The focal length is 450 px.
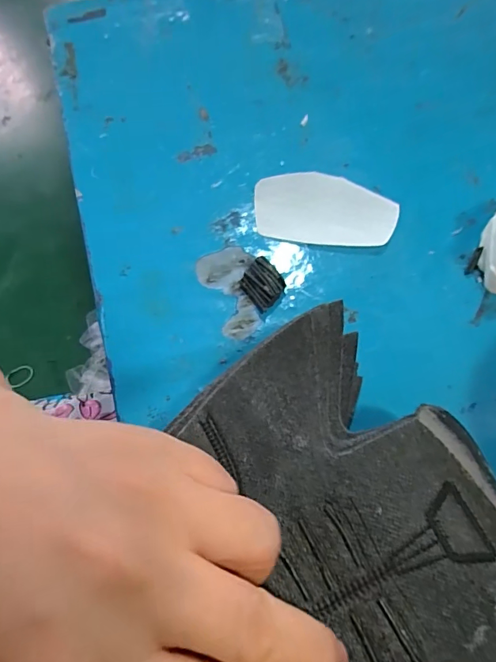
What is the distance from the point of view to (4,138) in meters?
1.373

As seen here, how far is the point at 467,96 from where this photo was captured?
1.101 feet

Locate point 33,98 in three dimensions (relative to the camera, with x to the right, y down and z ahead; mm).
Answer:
(-706, -762, 1436)

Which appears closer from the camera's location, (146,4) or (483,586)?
(483,586)

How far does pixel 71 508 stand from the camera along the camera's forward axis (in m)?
0.128

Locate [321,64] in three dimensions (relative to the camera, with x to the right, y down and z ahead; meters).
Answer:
(0.060, -0.217, 0.357)

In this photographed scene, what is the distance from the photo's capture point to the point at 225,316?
0.272 metres

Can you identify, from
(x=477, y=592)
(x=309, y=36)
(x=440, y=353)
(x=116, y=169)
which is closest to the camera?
(x=477, y=592)

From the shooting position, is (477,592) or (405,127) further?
(405,127)

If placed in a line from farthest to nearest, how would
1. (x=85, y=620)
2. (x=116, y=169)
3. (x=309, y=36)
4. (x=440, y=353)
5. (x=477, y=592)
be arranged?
(x=309, y=36) > (x=116, y=169) > (x=440, y=353) > (x=477, y=592) > (x=85, y=620)

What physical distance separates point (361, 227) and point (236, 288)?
0.300ft

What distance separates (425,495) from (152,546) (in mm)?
110

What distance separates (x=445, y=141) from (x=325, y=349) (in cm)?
21.7

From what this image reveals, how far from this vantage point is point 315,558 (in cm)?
17.4

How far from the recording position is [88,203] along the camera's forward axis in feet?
1.005

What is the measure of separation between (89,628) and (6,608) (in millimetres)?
24

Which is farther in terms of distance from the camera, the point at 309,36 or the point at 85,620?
the point at 309,36

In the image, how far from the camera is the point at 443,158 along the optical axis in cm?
31.9

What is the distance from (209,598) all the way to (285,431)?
76 millimetres

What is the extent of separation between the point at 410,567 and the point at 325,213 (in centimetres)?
20.8

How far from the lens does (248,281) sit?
27.3 cm

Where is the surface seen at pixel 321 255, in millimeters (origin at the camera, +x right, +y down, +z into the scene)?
(47, -48, 285)

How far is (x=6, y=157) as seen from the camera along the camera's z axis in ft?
4.447
